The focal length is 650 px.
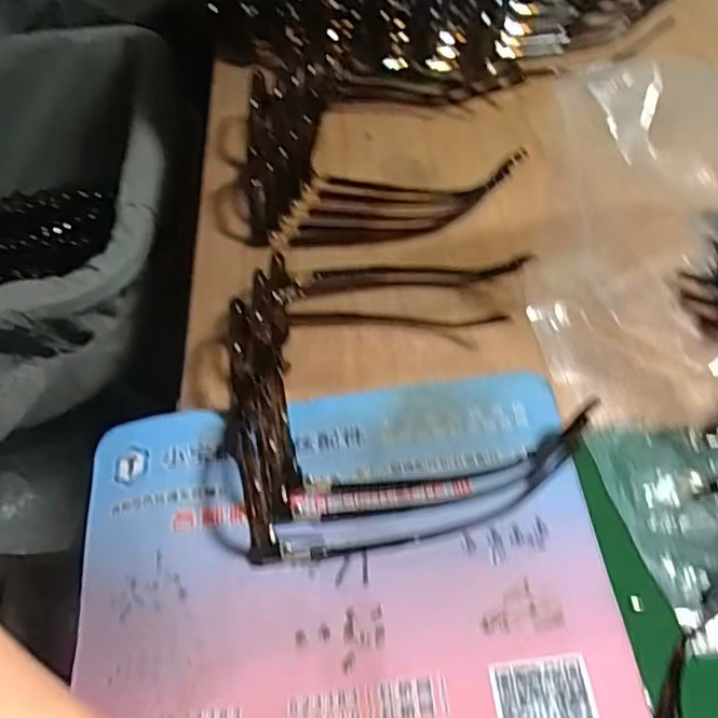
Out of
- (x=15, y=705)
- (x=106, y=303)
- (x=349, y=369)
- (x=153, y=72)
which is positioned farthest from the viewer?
(x=153, y=72)

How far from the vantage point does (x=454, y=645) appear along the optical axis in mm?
266

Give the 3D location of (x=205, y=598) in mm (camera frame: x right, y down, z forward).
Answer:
(-67, 105, 289)

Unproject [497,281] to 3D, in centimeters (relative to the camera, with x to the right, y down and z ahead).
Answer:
(8.1, -4.5, 37.2)

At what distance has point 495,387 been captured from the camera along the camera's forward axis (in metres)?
0.332

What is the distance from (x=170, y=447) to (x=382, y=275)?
0.157 metres

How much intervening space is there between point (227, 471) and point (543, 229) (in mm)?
248

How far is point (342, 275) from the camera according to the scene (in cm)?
39.0

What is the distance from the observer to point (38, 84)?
0.810 meters

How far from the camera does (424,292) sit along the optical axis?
38.7 cm

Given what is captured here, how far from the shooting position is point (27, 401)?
655 mm

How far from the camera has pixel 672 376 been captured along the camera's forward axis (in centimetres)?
33.4

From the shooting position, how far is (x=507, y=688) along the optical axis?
255 millimetres

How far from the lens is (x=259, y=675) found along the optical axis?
10.63 inches

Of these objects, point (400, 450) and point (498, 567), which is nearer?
point (498, 567)

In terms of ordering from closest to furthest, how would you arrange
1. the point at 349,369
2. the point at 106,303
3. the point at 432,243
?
1. the point at 349,369
2. the point at 432,243
3. the point at 106,303

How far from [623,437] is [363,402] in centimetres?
13.3

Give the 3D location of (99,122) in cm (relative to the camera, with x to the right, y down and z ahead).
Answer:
(-32.1, -29.5, 82.3)

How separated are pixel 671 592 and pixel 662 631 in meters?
0.017

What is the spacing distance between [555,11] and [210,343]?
1.274ft

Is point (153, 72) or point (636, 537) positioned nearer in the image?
point (636, 537)

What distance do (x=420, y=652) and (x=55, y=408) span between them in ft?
1.706

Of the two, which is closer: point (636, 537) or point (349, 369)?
point (636, 537)
